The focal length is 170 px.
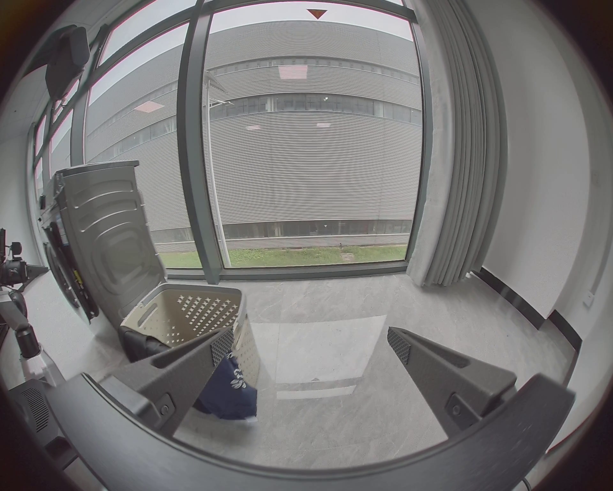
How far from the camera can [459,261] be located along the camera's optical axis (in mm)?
870

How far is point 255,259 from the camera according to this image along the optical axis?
114.5 cm

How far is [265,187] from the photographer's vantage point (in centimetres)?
95.6

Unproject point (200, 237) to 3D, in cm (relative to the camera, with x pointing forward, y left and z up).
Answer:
(89.3, 63.8, 4.7)

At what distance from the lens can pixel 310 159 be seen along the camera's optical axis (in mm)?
905

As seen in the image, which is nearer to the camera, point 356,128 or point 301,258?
point 356,128

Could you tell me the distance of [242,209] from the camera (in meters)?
0.999

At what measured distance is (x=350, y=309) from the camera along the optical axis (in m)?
0.859

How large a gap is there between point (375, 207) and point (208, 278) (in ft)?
3.994

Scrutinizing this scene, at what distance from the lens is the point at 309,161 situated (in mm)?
910

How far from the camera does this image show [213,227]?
3.373 ft

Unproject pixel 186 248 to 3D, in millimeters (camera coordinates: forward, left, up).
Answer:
(1067, 884, -25)

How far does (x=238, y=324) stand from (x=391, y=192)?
1.124 meters

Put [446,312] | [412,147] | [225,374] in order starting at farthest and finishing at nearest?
[412,147], [446,312], [225,374]

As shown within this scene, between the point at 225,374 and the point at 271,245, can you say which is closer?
the point at 225,374

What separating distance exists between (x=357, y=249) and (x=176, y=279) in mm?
1413

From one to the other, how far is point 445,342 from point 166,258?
74.98 inches

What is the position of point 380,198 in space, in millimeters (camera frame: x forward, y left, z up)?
(1027, -488, 313)

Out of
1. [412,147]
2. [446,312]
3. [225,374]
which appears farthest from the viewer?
[412,147]

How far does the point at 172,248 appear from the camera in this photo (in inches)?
41.69

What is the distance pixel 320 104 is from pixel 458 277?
1523mm

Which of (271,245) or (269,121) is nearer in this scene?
(269,121)

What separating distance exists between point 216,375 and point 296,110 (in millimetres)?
1164
